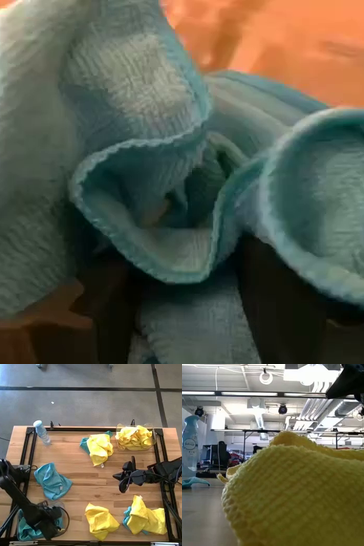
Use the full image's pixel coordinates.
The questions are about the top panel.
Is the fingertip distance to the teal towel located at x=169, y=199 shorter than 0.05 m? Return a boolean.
true
